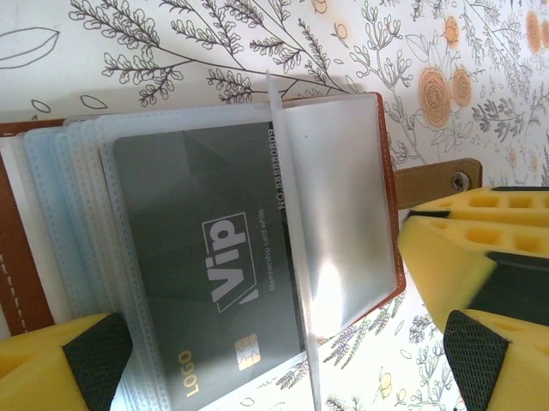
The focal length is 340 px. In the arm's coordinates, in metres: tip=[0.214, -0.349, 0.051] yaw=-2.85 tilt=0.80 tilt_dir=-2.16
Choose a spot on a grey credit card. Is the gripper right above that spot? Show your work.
Grey credit card: at (202, 193)
Spot straight below the gripper: (246, 312)
Error right in the image ~ -0.015 m
Error up in the image ~ 0.039 m
Image right, in the arm's axes = (cos(yaw), sin(yaw)) = (cos(-2.85), sin(-2.85)) = (-0.958, -0.287)
Image up, in the arm's axes = (-sin(yaw), cos(yaw)) = (0.287, -0.958)
Move = error right * image right + error up * image up = -0.015 * (-0.958, -0.287) + 0.039 * (0.287, -0.958) = (0.026, -0.033) m
Goal = tip + move = (0.214, -0.349) + (0.026, -0.033) = (0.240, -0.382) m
Length of the move = sqrt(0.026**2 + (-0.033)**2) = 0.042 m
Lined up (within 0.02 m)? 0.042 >= 0.02, so no
